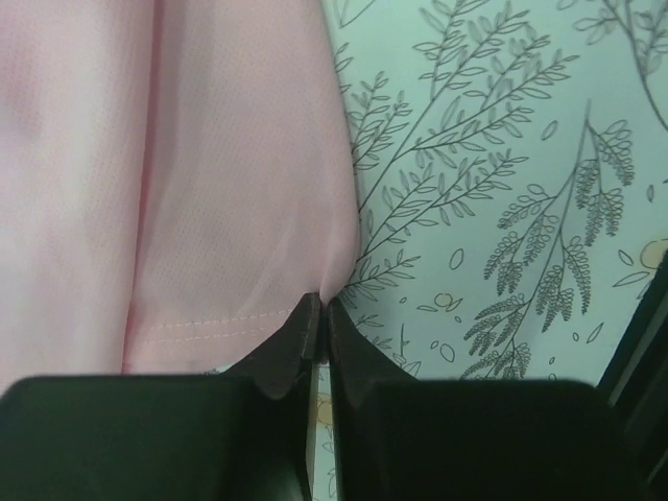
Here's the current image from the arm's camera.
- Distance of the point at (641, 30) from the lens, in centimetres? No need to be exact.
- 10 centimetres
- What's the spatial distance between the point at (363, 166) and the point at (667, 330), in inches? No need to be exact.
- 5 inches
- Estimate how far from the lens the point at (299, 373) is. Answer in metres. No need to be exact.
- 0.08 metres
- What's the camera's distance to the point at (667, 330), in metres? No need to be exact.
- 0.14 metres
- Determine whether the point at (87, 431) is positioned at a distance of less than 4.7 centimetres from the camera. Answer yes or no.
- Yes
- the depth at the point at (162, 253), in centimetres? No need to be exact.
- 15 centimetres
